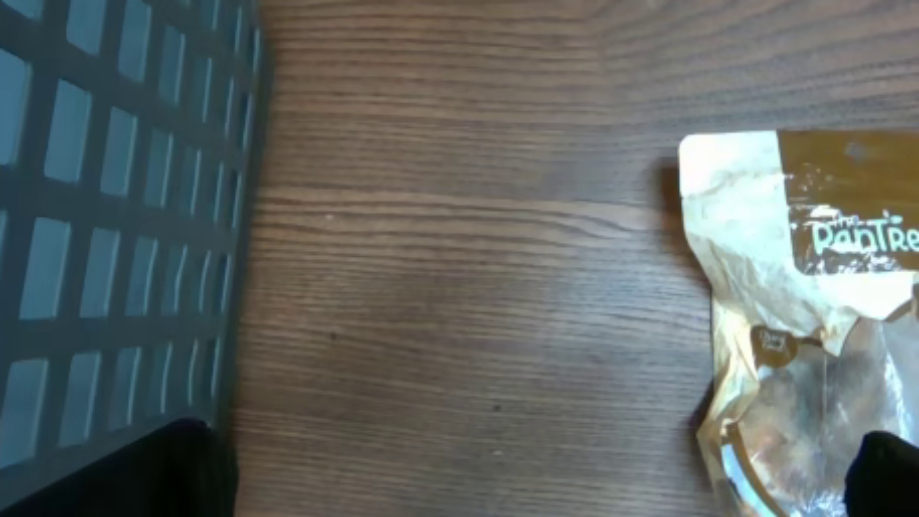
Q: Estimate how far from the lens the brown Pantree pouch is.
A: 274mm.
Q: Tell me the sideways distance I'd have to cover to line up with the brown Pantree pouch.
A: Right 128mm.
